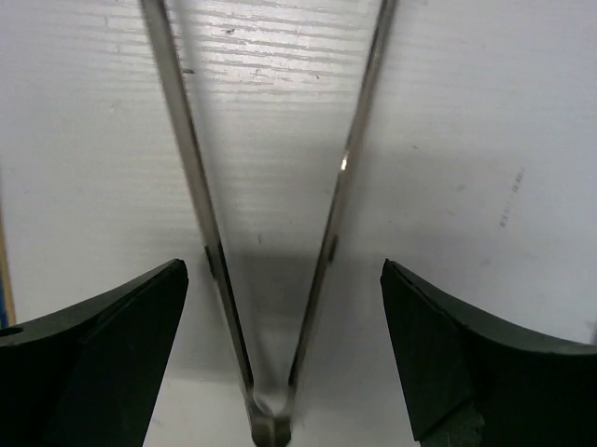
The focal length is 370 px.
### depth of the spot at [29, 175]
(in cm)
~15.2 cm

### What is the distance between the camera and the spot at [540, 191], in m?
~0.152 m

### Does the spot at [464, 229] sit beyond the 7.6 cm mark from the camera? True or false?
True

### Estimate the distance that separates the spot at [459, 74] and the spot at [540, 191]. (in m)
~0.061 m

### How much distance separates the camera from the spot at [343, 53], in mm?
~138 mm

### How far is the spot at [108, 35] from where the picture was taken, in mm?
~137 mm

